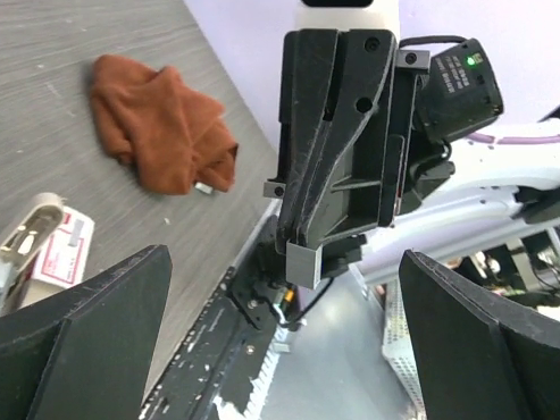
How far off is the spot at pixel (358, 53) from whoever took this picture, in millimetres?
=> About 216 mm.
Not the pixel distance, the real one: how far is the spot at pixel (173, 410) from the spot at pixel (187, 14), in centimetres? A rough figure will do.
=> About 60 cm.
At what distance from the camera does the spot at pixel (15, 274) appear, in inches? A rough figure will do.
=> About 12 in.
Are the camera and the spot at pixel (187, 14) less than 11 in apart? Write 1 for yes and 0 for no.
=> 0
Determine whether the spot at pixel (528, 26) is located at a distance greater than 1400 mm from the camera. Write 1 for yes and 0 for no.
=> 0
